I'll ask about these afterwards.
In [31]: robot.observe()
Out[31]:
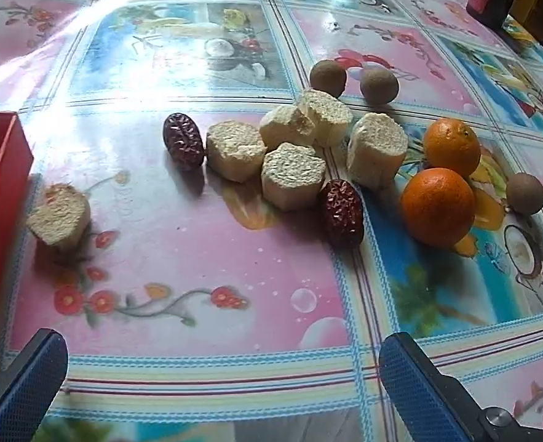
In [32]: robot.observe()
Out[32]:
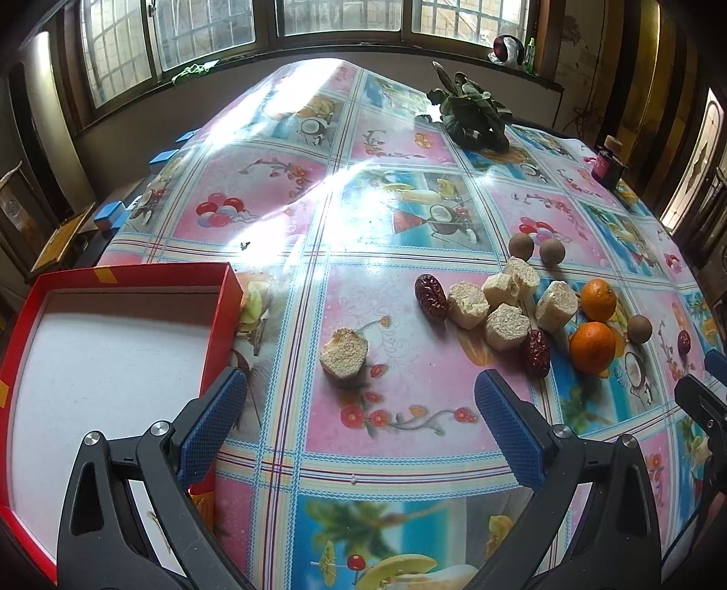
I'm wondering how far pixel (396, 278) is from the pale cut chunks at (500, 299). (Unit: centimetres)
7.0
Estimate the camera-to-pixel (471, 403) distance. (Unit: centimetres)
13.6
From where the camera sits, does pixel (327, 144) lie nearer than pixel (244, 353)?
no
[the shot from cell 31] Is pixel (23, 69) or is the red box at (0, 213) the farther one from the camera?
pixel (23, 69)
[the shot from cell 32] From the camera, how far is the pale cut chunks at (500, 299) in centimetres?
15.8
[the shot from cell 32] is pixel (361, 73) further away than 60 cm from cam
no
